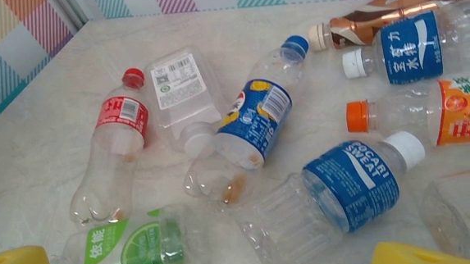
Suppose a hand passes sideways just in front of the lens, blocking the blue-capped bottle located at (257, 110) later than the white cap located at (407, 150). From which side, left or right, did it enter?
Right
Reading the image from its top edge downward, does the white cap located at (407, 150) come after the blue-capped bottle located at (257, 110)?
Yes
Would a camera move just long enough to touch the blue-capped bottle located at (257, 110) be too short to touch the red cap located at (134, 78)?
Yes
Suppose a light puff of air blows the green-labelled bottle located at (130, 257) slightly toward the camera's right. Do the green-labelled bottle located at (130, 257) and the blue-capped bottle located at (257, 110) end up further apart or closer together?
Closer together
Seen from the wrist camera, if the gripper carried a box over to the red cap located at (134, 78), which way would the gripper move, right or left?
Left
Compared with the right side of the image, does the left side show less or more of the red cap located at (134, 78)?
More
